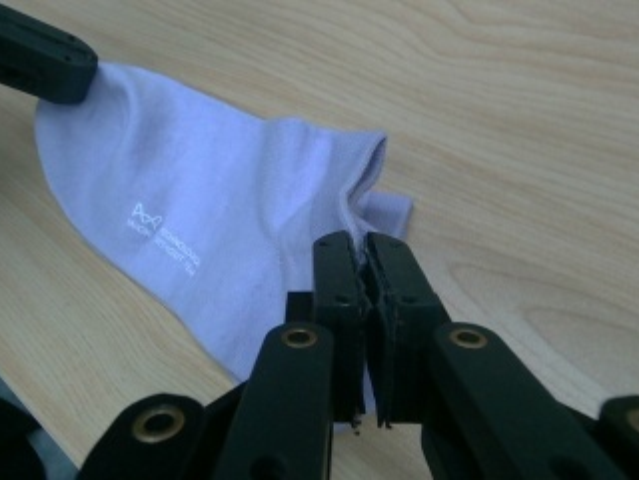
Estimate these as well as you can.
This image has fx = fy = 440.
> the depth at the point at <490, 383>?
Roughly 6.0 centimeters
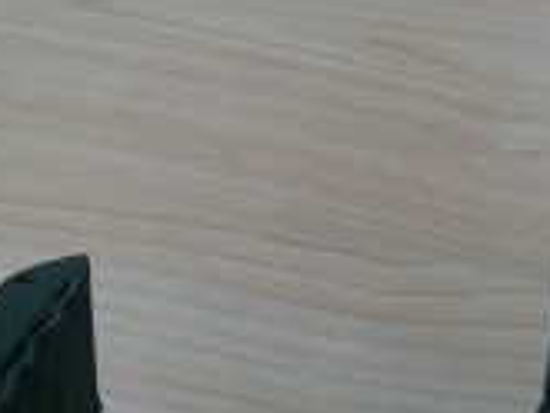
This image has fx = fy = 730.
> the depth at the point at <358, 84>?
Roughly 24.0 centimeters
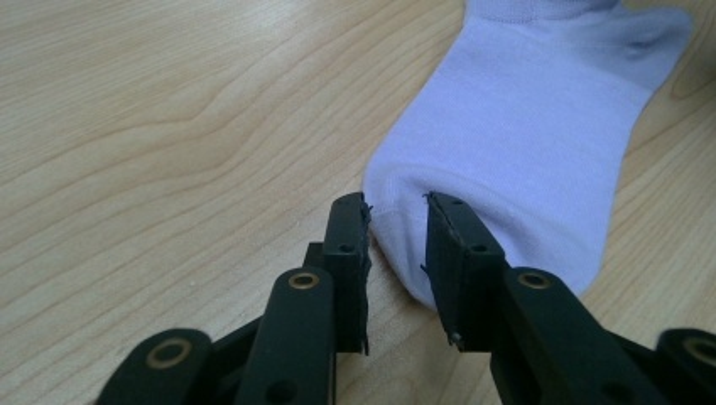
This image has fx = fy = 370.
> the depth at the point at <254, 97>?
Roughly 14.4 centimeters
